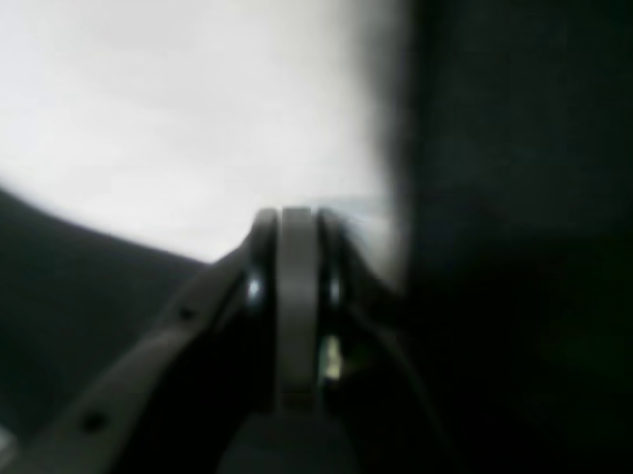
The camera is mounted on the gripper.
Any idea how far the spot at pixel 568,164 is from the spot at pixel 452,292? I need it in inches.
1.5 inches.

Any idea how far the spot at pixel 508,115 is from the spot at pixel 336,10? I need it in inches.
1.6 inches.

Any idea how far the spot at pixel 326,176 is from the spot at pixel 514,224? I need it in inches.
1.8 inches.

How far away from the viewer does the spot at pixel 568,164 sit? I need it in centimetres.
9.6 centimetres.

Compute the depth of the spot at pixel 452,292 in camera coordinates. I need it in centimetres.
11.9 centimetres.

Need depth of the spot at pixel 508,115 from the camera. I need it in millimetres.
96 millimetres.

